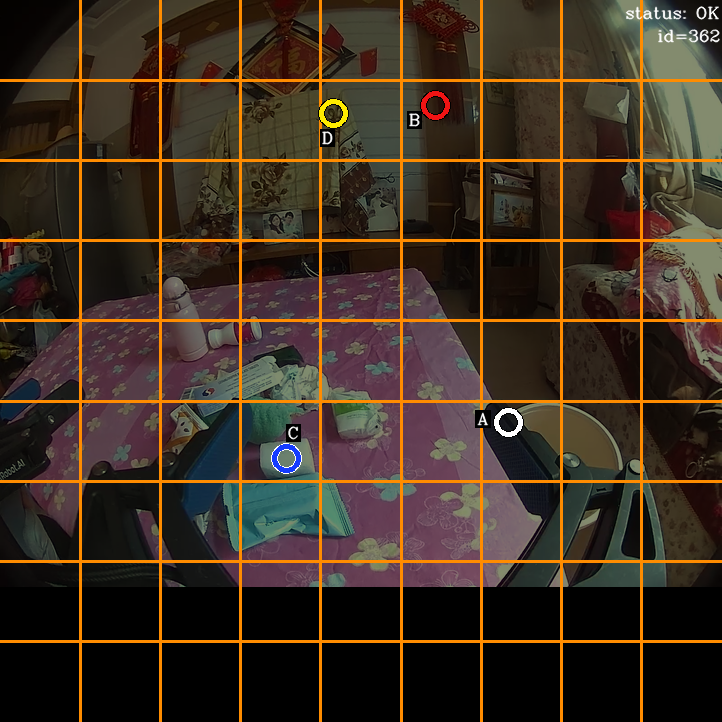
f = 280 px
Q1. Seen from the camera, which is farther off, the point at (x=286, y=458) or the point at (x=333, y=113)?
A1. the point at (x=333, y=113)

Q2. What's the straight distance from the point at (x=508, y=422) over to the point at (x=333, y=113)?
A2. 1.727 m

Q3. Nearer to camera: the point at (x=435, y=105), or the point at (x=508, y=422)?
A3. the point at (x=508, y=422)

